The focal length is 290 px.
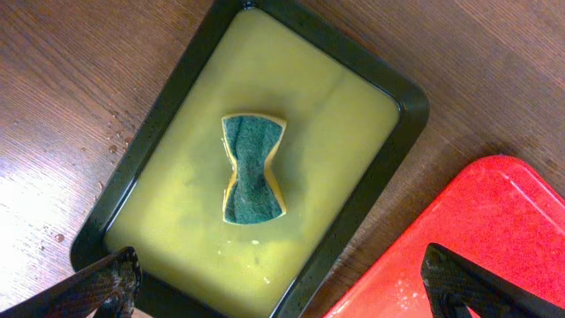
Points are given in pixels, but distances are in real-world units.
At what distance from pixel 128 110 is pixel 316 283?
0.23 meters

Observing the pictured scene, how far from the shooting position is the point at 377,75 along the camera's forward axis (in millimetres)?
241

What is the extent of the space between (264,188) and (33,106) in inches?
8.48

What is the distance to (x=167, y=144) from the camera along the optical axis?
0.833 feet

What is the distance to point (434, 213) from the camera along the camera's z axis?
0.28 metres

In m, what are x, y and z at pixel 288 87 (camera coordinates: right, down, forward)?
(0.004, -0.065, 0.256)

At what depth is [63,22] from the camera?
245mm

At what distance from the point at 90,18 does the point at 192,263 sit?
9.27 inches

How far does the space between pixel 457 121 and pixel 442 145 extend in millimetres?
27

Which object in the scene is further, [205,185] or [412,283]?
[412,283]

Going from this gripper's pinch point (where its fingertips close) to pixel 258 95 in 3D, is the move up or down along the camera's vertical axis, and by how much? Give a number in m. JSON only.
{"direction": "up", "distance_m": 0.091}

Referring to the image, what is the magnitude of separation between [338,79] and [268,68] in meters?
0.06

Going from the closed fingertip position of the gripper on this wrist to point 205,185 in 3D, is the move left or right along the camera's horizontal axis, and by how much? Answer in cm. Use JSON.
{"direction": "left", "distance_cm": 7.0}

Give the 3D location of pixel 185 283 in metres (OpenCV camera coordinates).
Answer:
(-0.092, 0.116, 0.268)

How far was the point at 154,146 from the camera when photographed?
0.818 ft

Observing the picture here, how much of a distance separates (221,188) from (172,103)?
0.08 m

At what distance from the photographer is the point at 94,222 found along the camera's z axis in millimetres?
229

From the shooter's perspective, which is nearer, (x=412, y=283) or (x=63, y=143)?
(x=63, y=143)

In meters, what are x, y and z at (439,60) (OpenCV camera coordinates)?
(0.146, -0.093, 0.266)

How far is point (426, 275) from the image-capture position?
3.67 inches

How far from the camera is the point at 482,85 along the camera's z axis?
270mm

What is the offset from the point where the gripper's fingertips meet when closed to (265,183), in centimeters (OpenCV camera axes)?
(-1.4, -1.4, 14.2)

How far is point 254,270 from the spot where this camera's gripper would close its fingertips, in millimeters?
192

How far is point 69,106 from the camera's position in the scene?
250 millimetres

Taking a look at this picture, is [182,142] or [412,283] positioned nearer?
[182,142]
